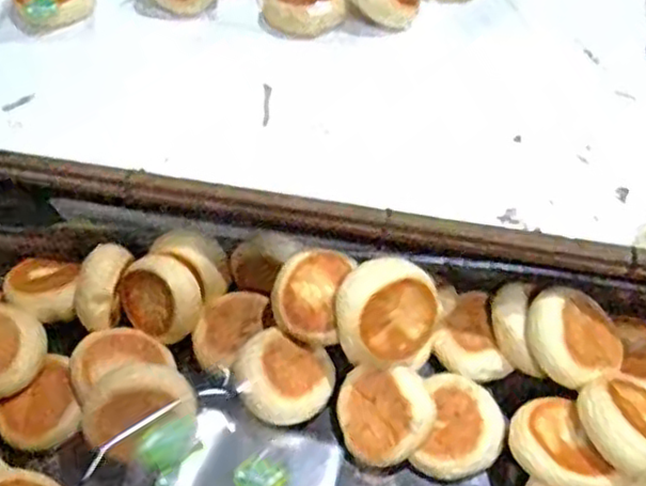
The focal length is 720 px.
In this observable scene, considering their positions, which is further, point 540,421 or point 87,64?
point 87,64

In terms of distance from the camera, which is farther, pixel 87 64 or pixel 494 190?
pixel 87 64

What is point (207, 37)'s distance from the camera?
898 millimetres

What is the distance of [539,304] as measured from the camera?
677mm

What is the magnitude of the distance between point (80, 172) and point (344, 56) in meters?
0.331

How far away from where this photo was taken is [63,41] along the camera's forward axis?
910mm

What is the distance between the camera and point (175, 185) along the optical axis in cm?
71.6

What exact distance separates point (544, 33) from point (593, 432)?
479 millimetres

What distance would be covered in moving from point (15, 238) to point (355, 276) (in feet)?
1.491

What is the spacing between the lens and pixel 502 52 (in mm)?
842

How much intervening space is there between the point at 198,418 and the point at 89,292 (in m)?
0.178

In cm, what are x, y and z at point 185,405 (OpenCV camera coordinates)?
(-13.1, 15.5, 68.9)

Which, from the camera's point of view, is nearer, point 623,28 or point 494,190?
point 494,190

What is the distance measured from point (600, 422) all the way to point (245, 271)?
0.376 metres

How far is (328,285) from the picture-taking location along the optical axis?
28.24 inches

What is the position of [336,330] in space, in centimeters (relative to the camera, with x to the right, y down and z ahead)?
(1.3, 8.4, 68.9)

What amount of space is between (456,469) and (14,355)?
1.449 feet

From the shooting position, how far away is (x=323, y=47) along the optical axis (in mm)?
856

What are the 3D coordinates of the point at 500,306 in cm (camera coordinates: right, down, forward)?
(17.7, 6.3, 71.7)

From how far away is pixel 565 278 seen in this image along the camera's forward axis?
745 mm

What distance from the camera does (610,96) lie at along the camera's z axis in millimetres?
788
